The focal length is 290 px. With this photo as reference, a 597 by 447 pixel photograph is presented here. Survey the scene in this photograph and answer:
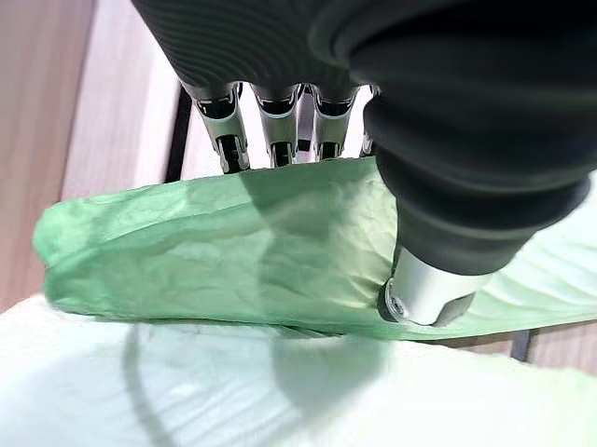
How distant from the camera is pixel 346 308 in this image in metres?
0.118

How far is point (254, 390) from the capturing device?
12.1 centimetres

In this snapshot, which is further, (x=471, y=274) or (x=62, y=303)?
(x=62, y=303)

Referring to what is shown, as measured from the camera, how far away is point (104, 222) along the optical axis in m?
0.128

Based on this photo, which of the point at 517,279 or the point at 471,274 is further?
the point at 517,279

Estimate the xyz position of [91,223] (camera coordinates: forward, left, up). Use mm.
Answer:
(129, 93, 7)

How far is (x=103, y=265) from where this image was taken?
12.6 cm

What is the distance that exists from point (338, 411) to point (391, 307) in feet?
0.174

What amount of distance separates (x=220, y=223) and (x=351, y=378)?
8.7 cm

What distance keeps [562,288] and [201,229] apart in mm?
161

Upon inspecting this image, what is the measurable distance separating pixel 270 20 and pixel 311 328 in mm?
111

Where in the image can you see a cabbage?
(233, 251)

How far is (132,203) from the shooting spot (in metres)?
0.126

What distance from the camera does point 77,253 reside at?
0.127m

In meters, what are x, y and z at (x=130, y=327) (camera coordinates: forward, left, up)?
(0.134, 0.080, -0.039)

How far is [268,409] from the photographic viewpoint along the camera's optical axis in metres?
0.120

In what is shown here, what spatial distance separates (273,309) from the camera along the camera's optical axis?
0.401ft
